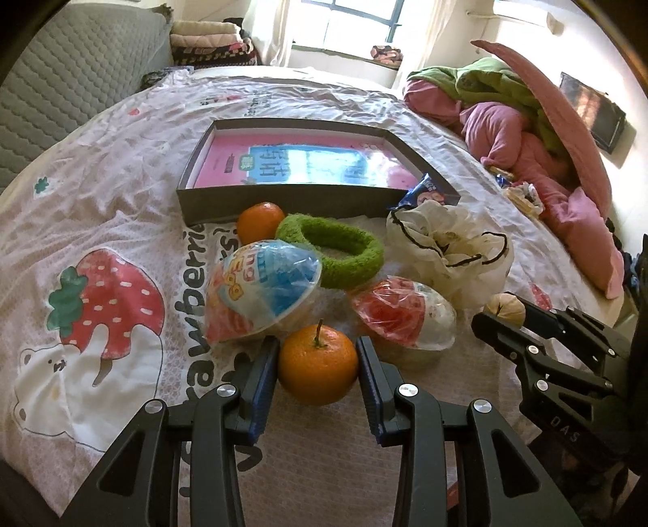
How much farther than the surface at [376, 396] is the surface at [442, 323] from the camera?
about 5 cm
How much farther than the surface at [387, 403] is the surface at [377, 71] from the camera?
about 208 cm
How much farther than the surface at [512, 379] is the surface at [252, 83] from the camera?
about 47 cm
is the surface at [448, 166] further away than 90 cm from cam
no
